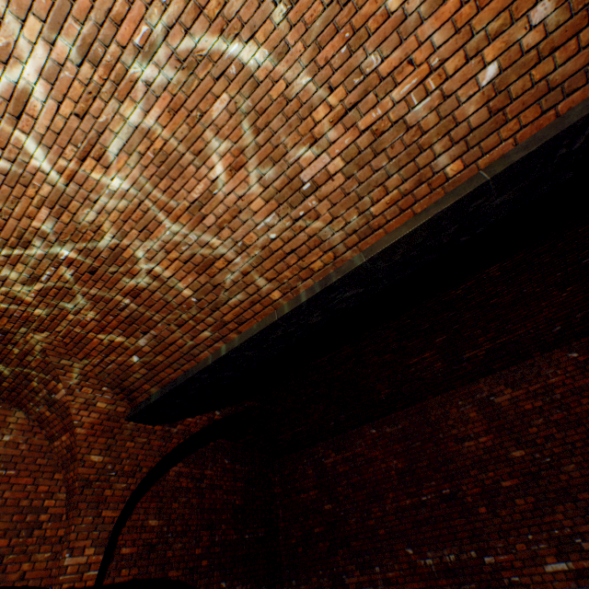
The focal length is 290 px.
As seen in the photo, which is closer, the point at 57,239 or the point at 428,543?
the point at 57,239

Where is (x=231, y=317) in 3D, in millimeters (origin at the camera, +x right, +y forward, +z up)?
(-802, 3746, -299)

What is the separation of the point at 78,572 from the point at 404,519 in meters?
5.59

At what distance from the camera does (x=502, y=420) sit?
561cm

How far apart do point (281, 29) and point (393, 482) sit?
24.9 feet

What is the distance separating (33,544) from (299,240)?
18.8 feet

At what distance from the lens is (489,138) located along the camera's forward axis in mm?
2473

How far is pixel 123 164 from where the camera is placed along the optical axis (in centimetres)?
251

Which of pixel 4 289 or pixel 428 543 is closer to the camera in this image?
pixel 4 289

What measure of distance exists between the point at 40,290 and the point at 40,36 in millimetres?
2536

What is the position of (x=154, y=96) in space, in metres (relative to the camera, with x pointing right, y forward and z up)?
(-1.05, 2.20, 1.48)

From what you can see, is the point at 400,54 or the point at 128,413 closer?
the point at 400,54

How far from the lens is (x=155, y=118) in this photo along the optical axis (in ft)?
7.55

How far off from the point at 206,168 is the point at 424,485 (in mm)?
6877

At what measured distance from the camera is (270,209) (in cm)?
287

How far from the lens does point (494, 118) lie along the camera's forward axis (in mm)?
2385

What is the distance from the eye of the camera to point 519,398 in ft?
18.3

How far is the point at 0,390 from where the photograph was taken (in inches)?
181

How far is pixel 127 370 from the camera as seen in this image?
4.42m

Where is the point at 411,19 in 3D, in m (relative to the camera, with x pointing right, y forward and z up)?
(0.81, 2.03, 1.89)

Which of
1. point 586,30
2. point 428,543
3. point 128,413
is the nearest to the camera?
point 586,30

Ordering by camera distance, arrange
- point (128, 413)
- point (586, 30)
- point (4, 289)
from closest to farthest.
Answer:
point (586, 30), point (4, 289), point (128, 413)

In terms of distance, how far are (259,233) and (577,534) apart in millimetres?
6405
